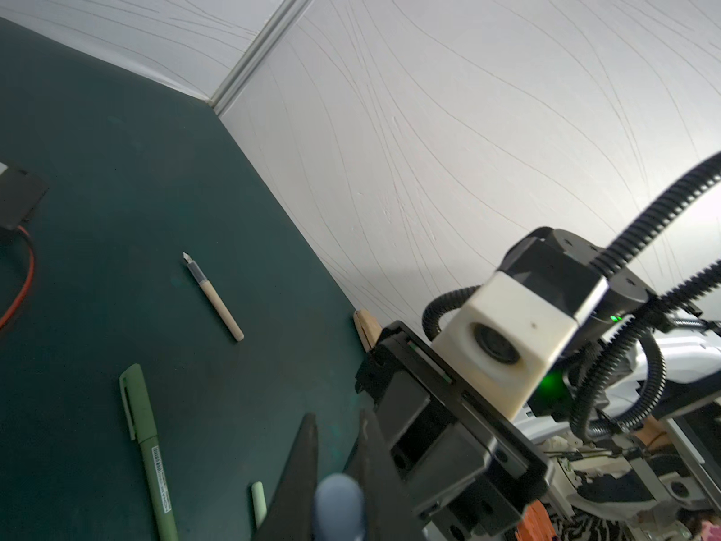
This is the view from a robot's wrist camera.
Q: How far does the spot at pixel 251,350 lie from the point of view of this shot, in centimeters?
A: 37.5 cm
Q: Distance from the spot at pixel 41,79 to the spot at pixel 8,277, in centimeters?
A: 27.8 cm
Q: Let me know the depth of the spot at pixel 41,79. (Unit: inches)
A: 12.8 in
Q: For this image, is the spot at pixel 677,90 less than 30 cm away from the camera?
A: nope
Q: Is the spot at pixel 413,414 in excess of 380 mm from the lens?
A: nope
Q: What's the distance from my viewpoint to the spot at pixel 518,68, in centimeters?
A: 60.3 cm
